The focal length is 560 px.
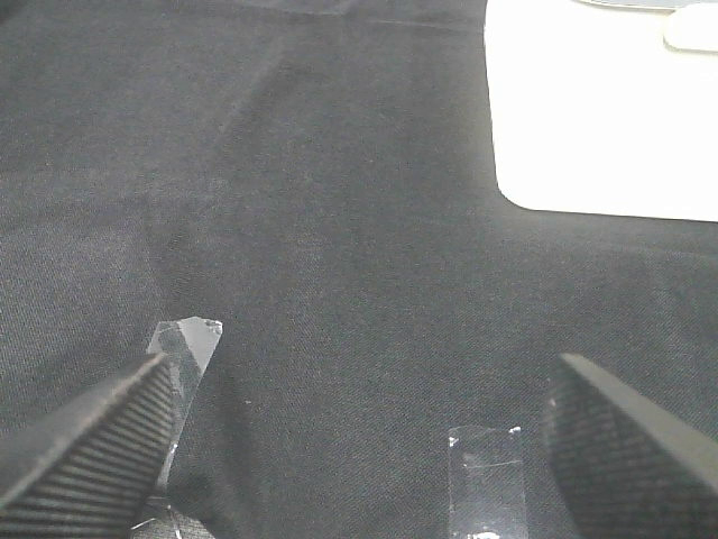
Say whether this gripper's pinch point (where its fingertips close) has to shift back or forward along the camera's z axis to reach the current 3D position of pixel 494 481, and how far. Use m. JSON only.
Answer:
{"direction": "forward", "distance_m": 0.229}

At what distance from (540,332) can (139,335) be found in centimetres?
29.4

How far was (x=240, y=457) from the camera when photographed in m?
0.359

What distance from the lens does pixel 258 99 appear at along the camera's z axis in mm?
593

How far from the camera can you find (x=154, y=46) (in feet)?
2.155

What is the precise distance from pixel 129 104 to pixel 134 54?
9.4cm

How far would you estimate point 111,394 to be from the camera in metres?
0.095

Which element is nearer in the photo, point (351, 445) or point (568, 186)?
point (351, 445)

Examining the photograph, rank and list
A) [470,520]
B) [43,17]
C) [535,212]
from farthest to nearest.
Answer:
[43,17] > [535,212] > [470,520]

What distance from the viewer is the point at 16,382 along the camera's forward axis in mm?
391

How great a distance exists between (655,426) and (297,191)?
1.448 ft

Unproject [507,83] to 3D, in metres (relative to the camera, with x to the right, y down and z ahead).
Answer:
(0.159, -0.178, 0.603)

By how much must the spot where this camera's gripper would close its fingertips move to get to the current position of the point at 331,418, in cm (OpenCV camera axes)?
(-1.9, 8.1, 25.4)

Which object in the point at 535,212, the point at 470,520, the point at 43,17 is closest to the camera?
the point at 470,520

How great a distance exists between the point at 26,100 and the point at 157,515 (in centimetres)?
46.4

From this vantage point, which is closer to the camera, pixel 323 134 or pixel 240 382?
pixel 240 382

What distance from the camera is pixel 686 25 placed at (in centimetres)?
63.3

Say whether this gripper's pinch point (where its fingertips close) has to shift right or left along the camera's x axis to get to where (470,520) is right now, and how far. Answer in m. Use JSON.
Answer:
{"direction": "right", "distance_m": 0.066}

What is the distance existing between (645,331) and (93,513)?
417mm

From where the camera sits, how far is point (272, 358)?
1.319 feet

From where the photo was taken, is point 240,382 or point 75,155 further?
point 75,155

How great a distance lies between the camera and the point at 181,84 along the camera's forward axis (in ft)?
1.999

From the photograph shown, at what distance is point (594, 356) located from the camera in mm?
404

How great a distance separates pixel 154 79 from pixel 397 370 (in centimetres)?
42.9

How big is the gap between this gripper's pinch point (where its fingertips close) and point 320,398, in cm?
27.3

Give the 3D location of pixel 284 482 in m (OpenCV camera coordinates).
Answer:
(-0.046, 0.143, 0.349)

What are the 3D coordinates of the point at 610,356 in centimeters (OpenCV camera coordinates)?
(17.9, 7.6, 40.4)
